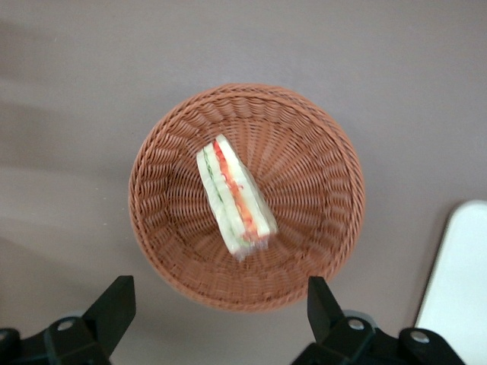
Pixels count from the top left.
Where is the round reddish-brown wicker basket at column 293, row 190 relative to my fingertips, in my own frame? Answer in millimetres.
78 mm right, 7 mm up, 241 mm forward.
